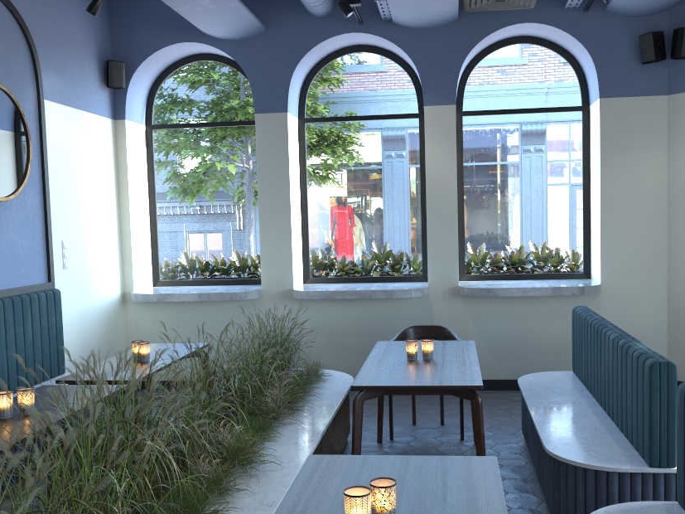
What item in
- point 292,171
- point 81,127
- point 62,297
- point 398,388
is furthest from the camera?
point 292,171

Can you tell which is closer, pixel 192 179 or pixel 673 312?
pixel 673 312

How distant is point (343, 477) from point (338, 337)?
4.59m

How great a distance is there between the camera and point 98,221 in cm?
691

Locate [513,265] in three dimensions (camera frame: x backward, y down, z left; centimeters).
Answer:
(-729, 9, -171)

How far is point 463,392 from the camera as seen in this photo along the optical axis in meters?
3.90

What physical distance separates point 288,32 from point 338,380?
3.46 m

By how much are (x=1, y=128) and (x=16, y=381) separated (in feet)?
6.06

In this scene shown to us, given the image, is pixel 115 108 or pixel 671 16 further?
pixel 115 108

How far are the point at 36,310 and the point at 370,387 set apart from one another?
122 inches

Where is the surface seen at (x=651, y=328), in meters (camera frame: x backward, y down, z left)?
(-6.65, 0.66, -2.84)

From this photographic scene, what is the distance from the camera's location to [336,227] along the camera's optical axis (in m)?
7.53

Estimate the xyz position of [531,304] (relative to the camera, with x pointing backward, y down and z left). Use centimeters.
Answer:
(-680, 44, -176)

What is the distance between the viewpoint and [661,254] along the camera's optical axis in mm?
6603

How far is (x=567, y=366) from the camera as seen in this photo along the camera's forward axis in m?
6.78

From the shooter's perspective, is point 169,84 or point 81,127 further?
point 169,84

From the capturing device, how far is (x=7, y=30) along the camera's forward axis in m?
5.58

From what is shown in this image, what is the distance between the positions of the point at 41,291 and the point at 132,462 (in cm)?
344

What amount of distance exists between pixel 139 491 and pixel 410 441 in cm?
296

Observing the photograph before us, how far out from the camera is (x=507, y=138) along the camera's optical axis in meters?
7.24

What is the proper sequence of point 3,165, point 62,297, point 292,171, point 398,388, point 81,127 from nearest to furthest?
1. point 398,388
2. point 3,165
3. point 62,297
4. point 81,127
5. point 292,171

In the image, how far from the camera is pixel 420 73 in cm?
684

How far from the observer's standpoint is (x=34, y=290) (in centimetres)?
578
